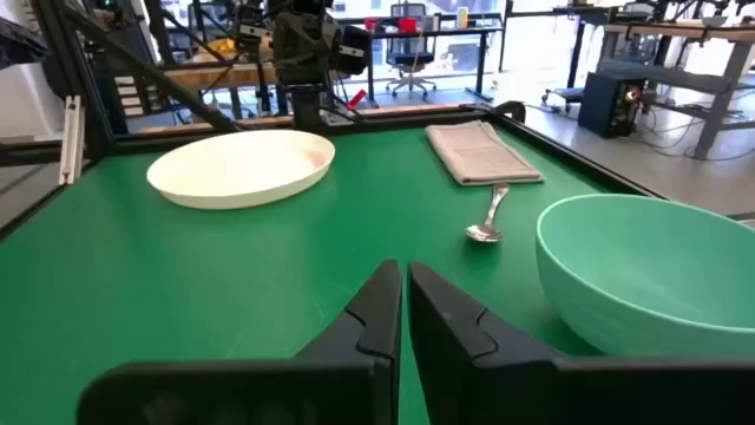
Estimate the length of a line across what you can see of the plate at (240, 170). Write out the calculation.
Real size: about 21.9 cm
Edges: (148, 181), (332, 158)
Apparent size = sqrt((332 - 148)^2 + (181 - 158)^2) = 185 px
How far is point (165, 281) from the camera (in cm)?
32.5
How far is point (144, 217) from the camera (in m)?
0.43
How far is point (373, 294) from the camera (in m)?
0.08
